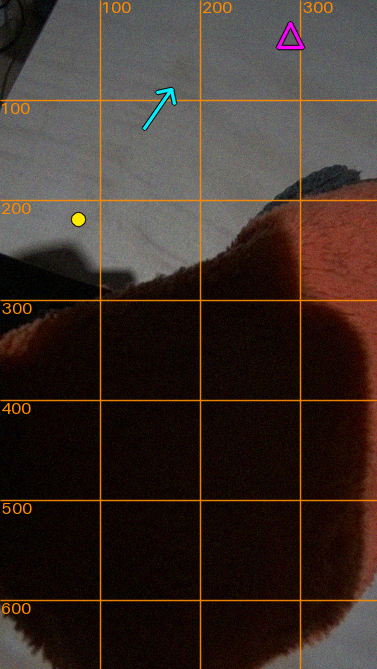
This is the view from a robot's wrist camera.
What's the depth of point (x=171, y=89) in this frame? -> Approx. 249 millimetres
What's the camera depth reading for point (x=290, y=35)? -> Approx. 248 millimetres
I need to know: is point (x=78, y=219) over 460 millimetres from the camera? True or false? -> False
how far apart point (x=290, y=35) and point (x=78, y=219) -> Approx. 135 millimetres
